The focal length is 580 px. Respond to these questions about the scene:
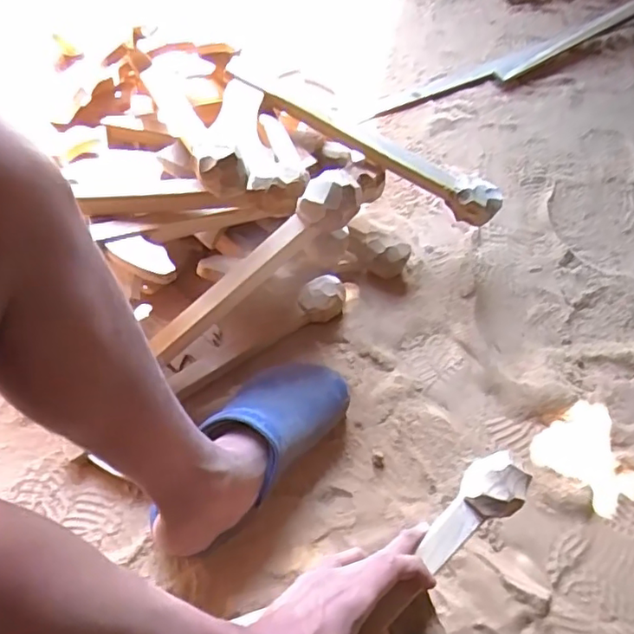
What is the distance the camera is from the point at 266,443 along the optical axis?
1.945ft

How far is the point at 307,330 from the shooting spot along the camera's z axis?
742mm

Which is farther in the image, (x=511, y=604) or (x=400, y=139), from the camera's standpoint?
(x=400, y=139)

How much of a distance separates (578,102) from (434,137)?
247mm

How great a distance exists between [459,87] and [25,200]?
809 millimetres

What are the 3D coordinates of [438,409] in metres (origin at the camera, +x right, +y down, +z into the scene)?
(0.151, 0.115, 0.719)

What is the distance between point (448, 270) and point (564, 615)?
434mm

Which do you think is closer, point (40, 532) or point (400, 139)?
point (40, 532)

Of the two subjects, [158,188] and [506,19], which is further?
[506,19]

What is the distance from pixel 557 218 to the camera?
84.1 centimetres

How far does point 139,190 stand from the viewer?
2.041 ft

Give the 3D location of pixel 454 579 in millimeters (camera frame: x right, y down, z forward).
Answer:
(148, 283, 625)

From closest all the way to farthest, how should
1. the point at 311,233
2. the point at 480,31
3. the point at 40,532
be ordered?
the point at 40,532, the point at 311,233, the point at 480,31

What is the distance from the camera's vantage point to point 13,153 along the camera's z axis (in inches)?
10.99

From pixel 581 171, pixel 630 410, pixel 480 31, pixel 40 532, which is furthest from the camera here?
pixel 480 31

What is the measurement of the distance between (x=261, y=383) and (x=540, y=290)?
40.8 centimetres

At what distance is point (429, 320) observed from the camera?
2.496 ft

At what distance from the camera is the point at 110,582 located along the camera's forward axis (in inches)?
12.67

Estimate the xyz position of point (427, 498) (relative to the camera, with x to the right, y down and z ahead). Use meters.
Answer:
(0.129, 0.212, 0.675)

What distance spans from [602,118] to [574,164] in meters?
0.110

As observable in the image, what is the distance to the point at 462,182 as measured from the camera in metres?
0.713

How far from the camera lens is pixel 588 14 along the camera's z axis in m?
1.025

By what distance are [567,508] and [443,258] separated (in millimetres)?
354
